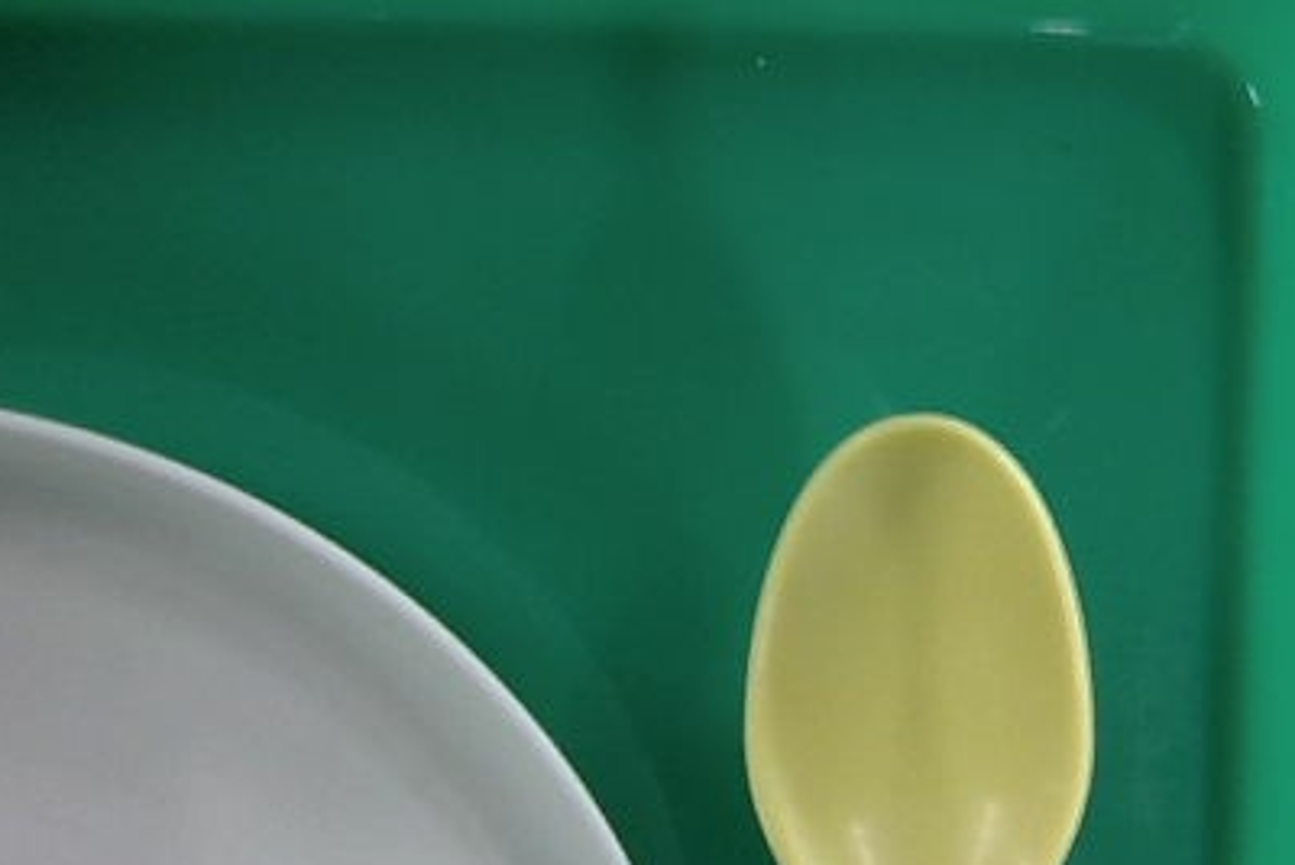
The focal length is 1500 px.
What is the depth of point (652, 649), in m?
0.184
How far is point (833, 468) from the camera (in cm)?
15.2
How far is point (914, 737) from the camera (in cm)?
14.6
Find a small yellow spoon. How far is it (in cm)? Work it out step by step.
Pixel: (921, 759)
Edge pixels: (746, 764), (1092, 764)
Size in pixels = 1092 - 746 = 346 px
Real size ≈ 3.4 cm
Depth = focal length * real size / size in pixels = 1500 * 3.4 / 346 = 14.7 cm
